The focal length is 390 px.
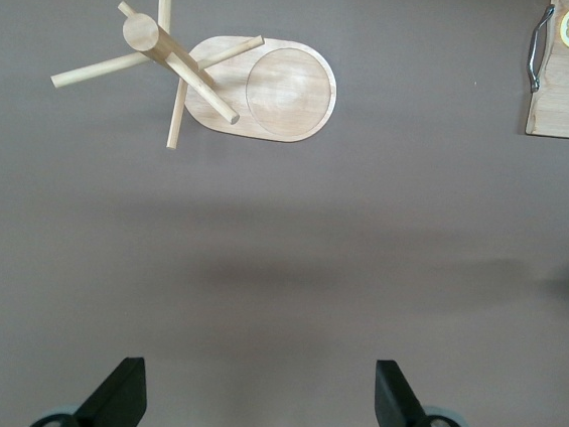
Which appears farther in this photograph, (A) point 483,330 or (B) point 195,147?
(A) point 483,330

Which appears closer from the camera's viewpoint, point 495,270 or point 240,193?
point 240,193

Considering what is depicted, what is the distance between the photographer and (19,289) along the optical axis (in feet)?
1.956

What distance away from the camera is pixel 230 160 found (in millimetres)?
572

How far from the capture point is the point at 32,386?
2.076ft

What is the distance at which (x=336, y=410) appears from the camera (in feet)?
2.207

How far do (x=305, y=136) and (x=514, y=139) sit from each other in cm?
31.8

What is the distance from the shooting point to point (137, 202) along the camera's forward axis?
0.578m

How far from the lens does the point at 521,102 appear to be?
0.573 meters

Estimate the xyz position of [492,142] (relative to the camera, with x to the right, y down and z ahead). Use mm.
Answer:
(315, -107, 584)

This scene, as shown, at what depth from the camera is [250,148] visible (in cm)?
56.9

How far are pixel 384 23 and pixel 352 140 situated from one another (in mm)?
165

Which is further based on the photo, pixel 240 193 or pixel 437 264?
pixel 437 264

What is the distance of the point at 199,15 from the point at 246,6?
64 mm

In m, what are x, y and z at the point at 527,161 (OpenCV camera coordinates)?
(0.373, -0.080, 0.593)

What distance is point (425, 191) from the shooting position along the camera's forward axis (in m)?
0.596

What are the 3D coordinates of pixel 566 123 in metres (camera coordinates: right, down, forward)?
(0.413, -0.132, 0.565)

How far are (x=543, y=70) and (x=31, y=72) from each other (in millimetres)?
717

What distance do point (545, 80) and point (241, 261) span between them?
518 mm

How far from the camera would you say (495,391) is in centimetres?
68.2

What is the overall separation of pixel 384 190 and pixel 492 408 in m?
0.456
